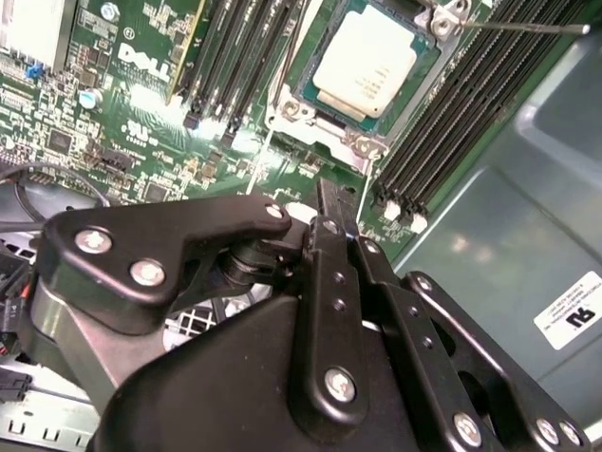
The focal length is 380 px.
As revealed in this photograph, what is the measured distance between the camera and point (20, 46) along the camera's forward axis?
0.581ft

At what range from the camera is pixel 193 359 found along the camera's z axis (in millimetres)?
62

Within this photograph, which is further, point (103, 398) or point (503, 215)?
point (503, 215)

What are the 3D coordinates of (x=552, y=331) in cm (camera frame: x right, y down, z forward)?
(9.9, 4.2, 14.7)

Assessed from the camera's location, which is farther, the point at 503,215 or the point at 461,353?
the point at 503,215

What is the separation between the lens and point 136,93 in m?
0.198

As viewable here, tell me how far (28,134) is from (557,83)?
291 mm

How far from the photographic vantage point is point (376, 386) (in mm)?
77

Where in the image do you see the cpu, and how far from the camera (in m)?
(364,60), 0.186 m

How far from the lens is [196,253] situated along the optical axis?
9.0cm

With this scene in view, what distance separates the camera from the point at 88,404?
211 millimetres

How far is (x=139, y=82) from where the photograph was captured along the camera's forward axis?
19.5cm

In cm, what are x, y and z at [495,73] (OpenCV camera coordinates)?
(10.3, -8.1, 19.8)

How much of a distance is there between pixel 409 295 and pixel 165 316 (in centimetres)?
6.4

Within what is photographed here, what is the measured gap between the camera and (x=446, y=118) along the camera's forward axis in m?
0.209

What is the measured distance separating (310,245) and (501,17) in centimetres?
16.4

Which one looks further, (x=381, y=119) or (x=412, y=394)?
(x=381, y=119)

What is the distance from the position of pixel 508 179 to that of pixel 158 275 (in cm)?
19.2
